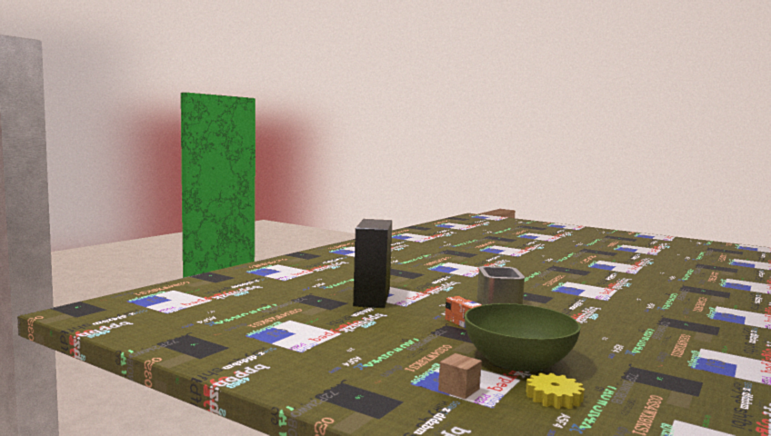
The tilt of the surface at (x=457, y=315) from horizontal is 90 degrees.
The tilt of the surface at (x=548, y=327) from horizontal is 64 degrees.
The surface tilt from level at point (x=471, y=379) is 90 degrees.
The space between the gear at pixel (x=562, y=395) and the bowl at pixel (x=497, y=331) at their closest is 0.7 inches.
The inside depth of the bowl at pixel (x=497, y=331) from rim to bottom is 1.7 inches.
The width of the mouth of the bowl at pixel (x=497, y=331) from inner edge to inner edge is 5.0 inches.
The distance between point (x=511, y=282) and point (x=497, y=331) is 5.7 inches.
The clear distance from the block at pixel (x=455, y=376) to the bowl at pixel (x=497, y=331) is 1.6 inches.
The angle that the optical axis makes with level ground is 8 degrees.
